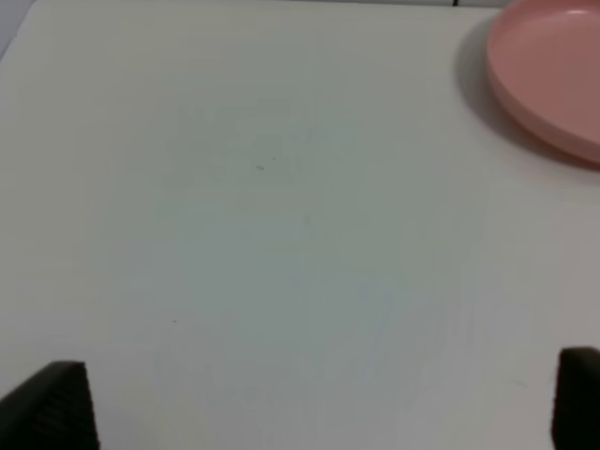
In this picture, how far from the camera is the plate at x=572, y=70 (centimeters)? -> 53.6 cm
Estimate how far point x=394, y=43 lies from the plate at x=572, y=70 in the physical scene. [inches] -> 5.8 in
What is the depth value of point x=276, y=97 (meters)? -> 0.515 m
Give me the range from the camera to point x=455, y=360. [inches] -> 14.4 in
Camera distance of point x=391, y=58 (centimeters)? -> 55.4 cm
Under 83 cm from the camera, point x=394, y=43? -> Yes
